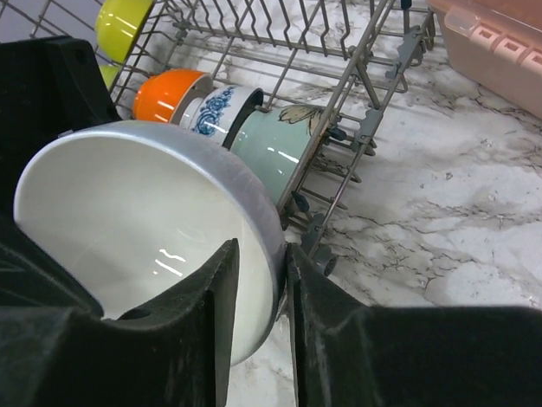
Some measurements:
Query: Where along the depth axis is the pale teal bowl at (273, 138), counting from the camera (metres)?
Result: Roughly 0.265 m from the viewpoint.
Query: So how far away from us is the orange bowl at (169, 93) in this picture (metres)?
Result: Somewhere near 0.353 m.
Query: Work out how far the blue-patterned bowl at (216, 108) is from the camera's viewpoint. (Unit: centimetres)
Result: 30.7 cm or so.
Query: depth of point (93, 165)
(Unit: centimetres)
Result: Roughly 14.5 cm.
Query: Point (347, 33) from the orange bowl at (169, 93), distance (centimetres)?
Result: Close to 22.2 cm.
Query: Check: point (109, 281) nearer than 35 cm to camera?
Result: Yes.
